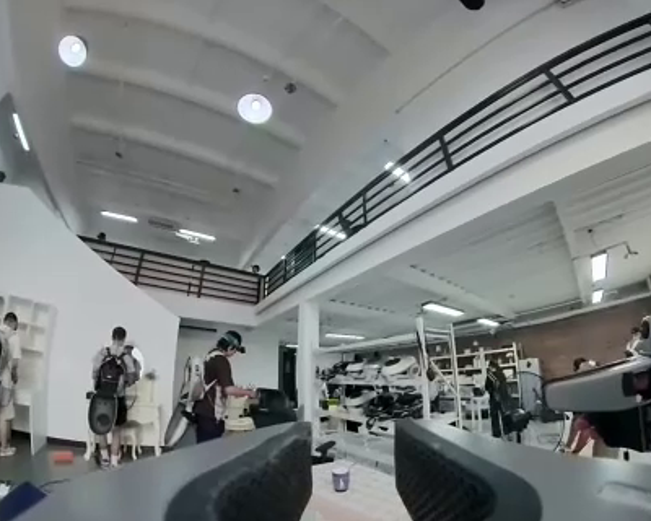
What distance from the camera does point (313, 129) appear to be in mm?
5361

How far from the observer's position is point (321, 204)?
654.4 centimetres

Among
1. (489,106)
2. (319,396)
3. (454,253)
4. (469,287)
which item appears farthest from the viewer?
(469,287)

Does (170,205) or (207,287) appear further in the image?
(170,205)

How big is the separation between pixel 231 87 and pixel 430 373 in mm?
5832

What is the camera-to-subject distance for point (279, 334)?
274.57 inches

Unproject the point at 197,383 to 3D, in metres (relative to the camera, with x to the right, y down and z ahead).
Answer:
(-1.186, 1.066, 1.940)

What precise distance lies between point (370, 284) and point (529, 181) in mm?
2789

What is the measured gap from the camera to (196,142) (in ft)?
17.805

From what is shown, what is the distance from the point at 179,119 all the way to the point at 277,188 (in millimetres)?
2909

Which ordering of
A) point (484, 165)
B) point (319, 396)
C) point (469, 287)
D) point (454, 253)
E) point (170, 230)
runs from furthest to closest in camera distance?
point (170, 230), point (469, 287), point (319, 396), point (454, 253), point (484, 165)

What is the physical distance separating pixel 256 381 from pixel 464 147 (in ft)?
21.845

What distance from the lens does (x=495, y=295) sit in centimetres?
419.6

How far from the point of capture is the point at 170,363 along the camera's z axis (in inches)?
123.24

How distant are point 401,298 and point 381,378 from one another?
2.498 m

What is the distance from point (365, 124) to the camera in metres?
4.216

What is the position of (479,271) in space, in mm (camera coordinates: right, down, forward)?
(2312, 103, 3277)

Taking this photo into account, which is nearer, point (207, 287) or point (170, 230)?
point (207, 287)

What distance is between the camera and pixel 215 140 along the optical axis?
214.65 inches

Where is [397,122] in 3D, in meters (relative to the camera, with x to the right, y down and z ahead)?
(1.185, -2.418, 3.941)

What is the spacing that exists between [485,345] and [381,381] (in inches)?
216.98

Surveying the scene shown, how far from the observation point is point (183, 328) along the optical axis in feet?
17.543
